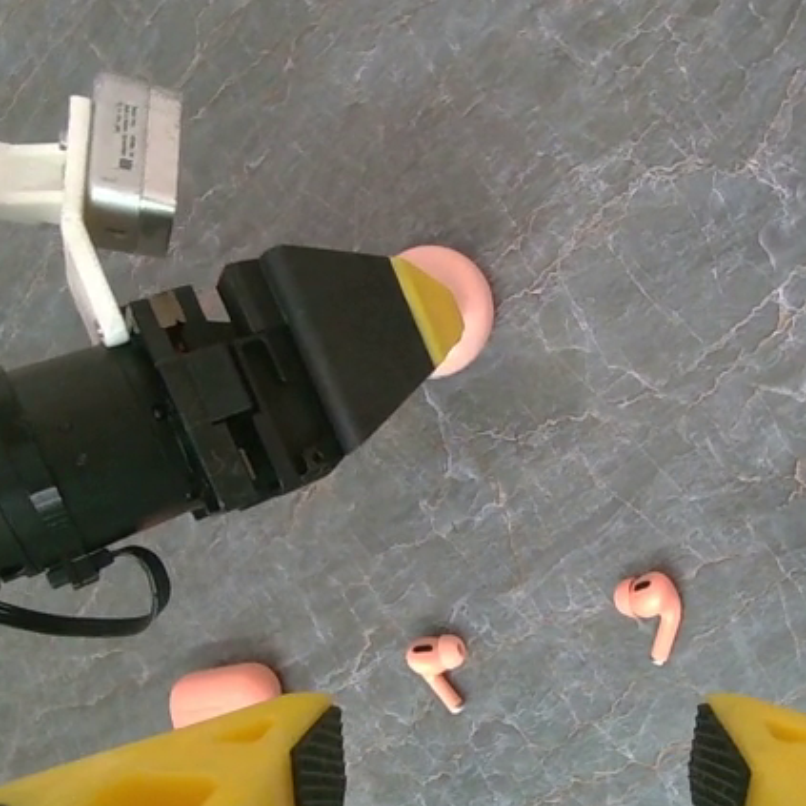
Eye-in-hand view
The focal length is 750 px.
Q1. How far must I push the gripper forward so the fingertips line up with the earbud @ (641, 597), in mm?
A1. ~140 mm

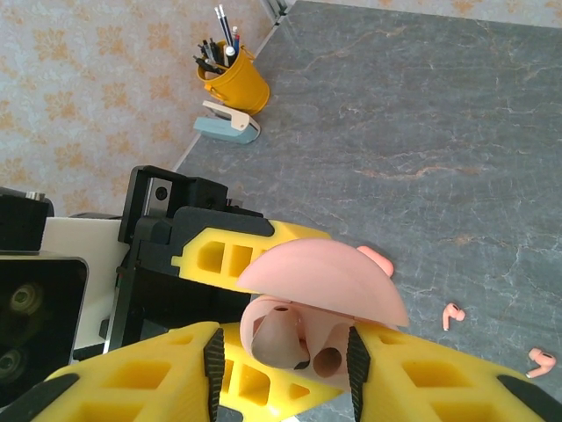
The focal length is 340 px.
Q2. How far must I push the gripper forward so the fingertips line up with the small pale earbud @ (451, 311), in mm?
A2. ~240 mm

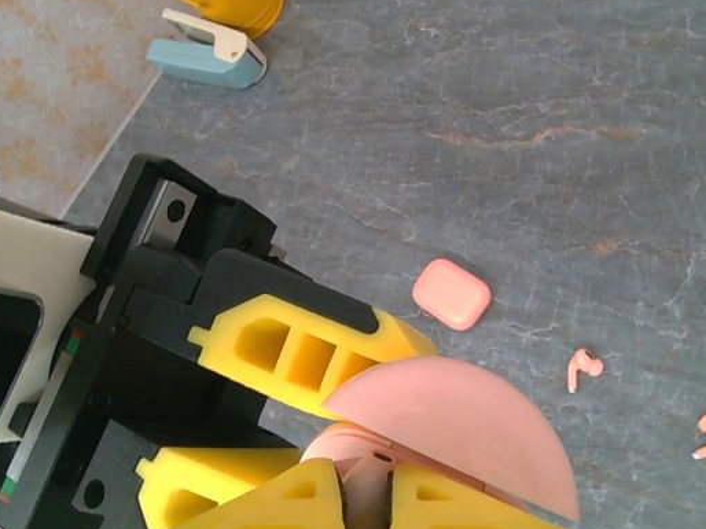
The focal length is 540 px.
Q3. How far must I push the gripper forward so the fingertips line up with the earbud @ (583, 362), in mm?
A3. ~258 mm

